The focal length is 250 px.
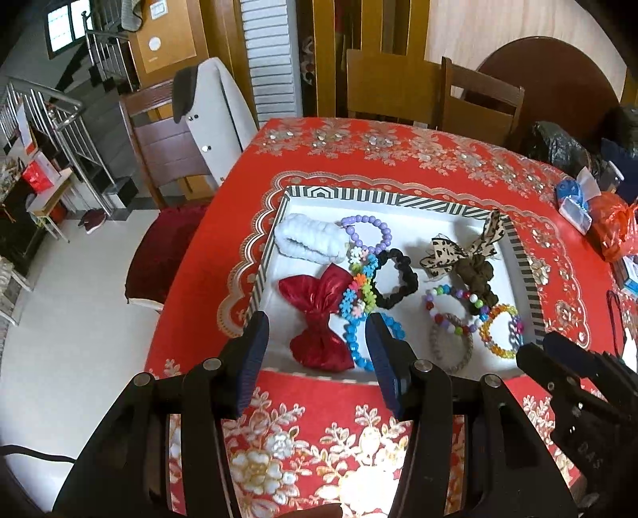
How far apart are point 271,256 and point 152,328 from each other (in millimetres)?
1116

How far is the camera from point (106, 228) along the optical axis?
144.1cm

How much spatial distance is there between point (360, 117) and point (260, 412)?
1017 mm

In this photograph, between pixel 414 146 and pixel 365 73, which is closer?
pixel 414 146

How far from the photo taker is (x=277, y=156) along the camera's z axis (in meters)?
0.423

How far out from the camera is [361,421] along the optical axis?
18.9 centimetres

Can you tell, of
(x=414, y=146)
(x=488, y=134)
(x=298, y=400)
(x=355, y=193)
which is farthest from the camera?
(x=488, y=134)

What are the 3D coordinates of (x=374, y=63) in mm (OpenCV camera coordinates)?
(215, -728, 673)

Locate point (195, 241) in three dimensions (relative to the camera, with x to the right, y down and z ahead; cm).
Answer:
(-16.8, -2.7, 31.5)

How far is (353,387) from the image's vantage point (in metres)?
0.208

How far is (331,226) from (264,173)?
0.192 meters

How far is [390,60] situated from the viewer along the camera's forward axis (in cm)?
64.8

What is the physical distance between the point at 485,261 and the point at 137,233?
1850 millimetres

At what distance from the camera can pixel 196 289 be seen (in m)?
0.273

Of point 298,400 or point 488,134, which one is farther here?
point 488,134

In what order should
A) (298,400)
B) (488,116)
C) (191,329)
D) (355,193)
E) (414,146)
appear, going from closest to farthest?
(298,400) → (191,329) → (355,193) → (414,146) → (488,116)

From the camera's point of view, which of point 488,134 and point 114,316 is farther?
point 114,316

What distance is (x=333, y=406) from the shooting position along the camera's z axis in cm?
19.9

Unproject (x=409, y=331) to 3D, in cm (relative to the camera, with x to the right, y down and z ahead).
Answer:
(9.6, 7.3, 23.3)

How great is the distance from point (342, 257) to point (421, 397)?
0.208 m

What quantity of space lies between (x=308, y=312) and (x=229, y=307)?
93 millimetres

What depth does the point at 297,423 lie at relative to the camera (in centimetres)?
19.0

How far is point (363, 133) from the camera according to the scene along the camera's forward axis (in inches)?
18.38
